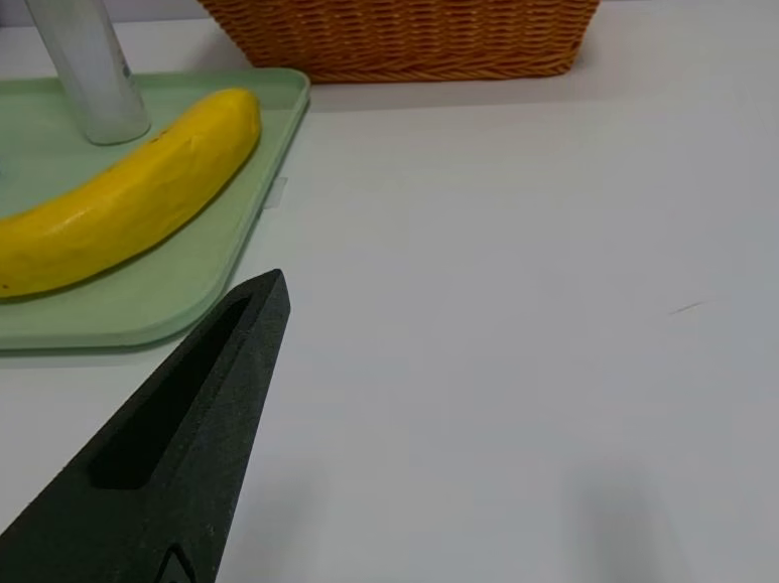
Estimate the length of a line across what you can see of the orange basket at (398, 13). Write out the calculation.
Real size ~ 23.9 cm
Opposite edges: (213, 17), (592, 17)
Size in the image = 592 - 213 = 379 px
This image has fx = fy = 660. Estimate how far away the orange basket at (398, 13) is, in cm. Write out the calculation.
Distance = focal length * real size / size in the image = 660 * 23.9 / 379 = 41.6 cm
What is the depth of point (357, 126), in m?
0.399
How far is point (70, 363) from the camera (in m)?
0.258
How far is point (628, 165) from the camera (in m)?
0.356
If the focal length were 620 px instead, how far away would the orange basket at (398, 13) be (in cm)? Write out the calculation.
Distance = focal length * real size / size in the image = 620 * 23.9 / 379 = 39.1 cm
